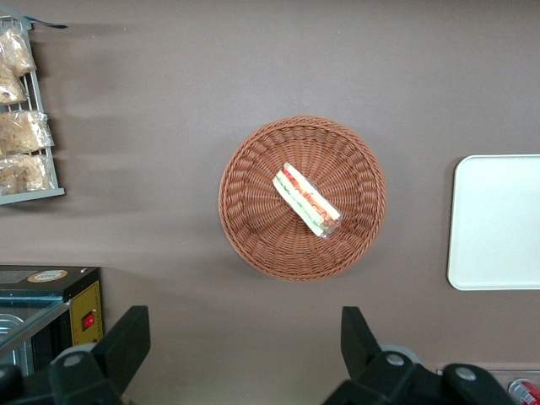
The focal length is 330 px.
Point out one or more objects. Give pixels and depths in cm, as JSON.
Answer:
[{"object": "cream tray", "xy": [498, 222], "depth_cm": 62.9}, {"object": "sandwich", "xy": [305, 200], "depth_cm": 54.5}, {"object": "round reddish-brown wicker basket", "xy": [253, 220], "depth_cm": 62.8}]

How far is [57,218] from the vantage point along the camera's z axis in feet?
2.107

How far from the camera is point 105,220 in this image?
0.642m

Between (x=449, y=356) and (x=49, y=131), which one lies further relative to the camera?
(x=449, y=356)

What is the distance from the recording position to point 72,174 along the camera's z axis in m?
0.630

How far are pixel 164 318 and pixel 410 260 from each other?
0.509 metres

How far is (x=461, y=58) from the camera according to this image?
0.591 metres

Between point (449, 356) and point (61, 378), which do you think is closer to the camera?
point (61, 378)

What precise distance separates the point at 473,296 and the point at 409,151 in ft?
1.058

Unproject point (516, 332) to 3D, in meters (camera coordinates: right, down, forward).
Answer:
(0.497, 0.255, 0.663)

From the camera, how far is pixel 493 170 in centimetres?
61.5

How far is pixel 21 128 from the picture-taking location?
58.1 centimetres

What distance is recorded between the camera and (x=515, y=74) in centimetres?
59.3

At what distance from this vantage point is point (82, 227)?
2.114 ft

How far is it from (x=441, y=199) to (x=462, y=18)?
0.327 m

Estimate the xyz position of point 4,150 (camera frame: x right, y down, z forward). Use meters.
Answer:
(-0.477, -0.100, 0.579)

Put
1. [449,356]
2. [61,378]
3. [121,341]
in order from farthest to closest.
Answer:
[449,356] → [121,341] → [61,378]

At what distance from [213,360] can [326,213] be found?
1.339ft
